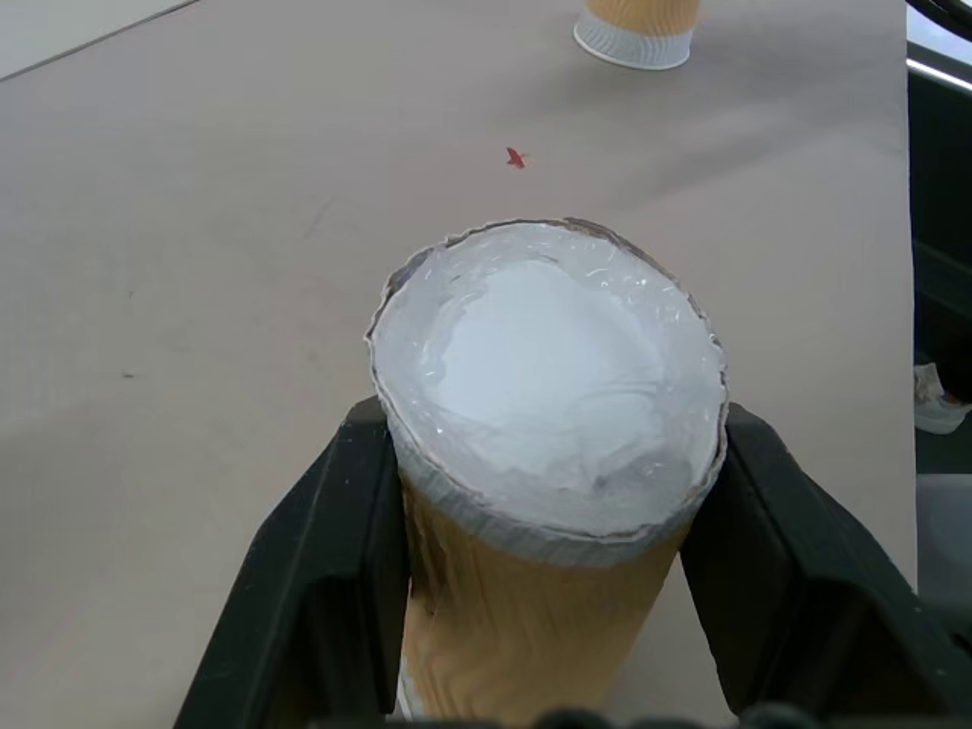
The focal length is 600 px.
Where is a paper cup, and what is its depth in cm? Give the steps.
Position in the image: (635, 34)
Opposite edges: (574, 34), (691, 34)
Span in pixels = 691 - 574 = 117 px
True span ≈ 6.5 cm
Distance from the camera = focal length · true span / span in pixels = 600 · 6.5 / 117 = 33.3 cm
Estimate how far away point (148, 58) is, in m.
0.283
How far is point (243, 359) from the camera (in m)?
0.178
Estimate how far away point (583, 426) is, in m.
0.070
